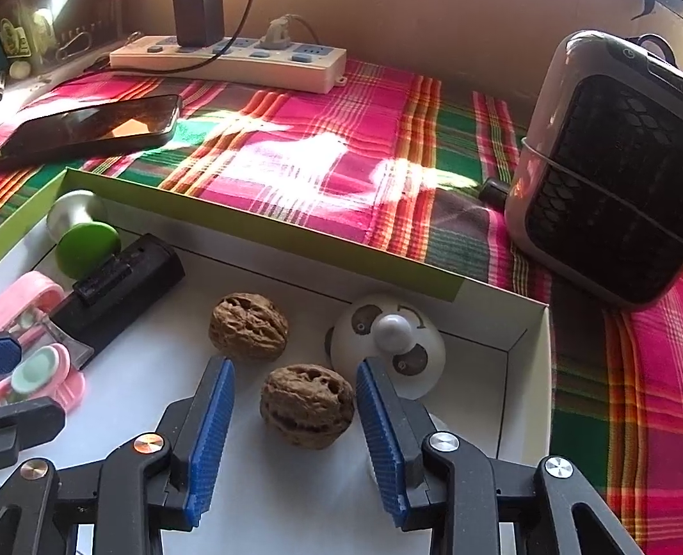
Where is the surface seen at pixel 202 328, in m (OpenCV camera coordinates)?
(-0.057, 0.021, 0.155)

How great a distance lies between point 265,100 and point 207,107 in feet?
0.161

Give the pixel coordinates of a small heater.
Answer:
(628, 173)

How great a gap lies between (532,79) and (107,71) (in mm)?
481

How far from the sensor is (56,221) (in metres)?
0.150

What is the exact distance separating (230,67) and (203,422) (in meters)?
0.335

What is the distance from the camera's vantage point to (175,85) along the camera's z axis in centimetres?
32.1

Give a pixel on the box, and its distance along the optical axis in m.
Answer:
(525, 384), 0.135 m

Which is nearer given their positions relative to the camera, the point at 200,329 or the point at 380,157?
the point at 200,329

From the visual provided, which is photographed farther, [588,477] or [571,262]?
[571,262]

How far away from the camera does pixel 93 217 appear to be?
16.2 centimetres

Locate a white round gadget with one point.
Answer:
[397, 345]

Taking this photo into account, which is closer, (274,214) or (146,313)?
(146,313)

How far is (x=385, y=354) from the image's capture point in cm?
13.9

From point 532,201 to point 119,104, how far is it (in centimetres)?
31.1

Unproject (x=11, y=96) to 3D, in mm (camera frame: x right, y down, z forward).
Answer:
(-392, -222, 313)

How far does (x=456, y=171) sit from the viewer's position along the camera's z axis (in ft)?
0.863

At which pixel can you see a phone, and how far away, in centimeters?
(90, 128), 23.8 centimeters

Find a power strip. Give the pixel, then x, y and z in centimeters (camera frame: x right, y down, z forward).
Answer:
(231, 61), at (-9.6, -20.0, 31.3)

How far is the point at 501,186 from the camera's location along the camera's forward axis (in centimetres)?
24.3

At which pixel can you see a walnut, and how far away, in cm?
(308,406), 11.5 cm

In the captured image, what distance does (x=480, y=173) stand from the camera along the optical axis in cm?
26.7

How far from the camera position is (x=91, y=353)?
0.430ft
